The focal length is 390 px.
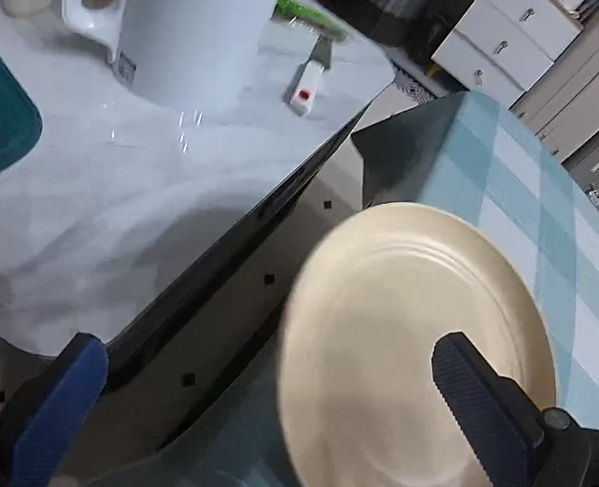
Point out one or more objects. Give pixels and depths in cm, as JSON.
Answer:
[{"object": "cream plate", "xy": [401, 359], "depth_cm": 20.0}, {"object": "knife", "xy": [312, 79], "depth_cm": 41.8}, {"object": "checked table", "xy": [560, 207], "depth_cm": 38.8}]

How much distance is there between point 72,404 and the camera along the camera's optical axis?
8.0 centimetres

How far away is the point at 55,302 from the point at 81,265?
33 millimetres

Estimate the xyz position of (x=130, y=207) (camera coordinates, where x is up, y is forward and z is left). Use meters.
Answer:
(0.026, 0.273, 0.127)

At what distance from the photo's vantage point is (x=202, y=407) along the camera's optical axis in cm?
55.4

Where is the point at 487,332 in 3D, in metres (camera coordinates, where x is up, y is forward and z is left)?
(-0.060, 0.232, -0.124)

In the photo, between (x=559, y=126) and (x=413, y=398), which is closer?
(x=413, y=398)

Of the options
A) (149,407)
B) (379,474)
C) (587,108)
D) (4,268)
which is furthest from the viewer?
(587,108)

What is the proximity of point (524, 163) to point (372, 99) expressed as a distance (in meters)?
0.21

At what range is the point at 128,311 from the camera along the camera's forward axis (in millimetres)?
240

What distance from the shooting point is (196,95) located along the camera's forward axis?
13.02 inches

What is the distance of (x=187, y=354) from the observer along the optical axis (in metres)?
0.58

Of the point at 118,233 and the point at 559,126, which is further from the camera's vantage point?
the point at 559,126

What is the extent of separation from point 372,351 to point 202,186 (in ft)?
0.63

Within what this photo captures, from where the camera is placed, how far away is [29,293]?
0.21m

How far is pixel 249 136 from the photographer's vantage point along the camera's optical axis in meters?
0.35

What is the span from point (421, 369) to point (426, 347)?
13mm

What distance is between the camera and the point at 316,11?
19.15 inches
